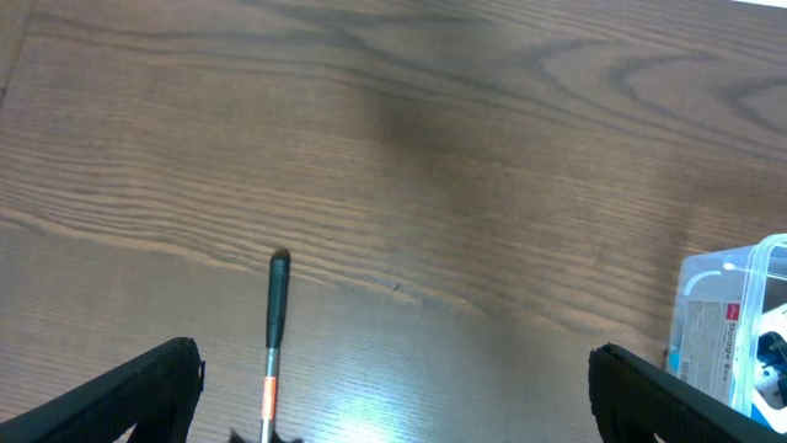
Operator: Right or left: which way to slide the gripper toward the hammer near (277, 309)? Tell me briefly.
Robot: Measured against the claw, the hammer near (277, 309) lies left.
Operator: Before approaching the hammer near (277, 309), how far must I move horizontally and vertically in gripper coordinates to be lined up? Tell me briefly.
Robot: Shift 4.2 inches left and 6.2 inches down.
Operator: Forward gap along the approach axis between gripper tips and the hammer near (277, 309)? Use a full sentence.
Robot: In the gripper's forward direction, the gap from the tips to the hammer near (277, 309) measures 8.6 inches.
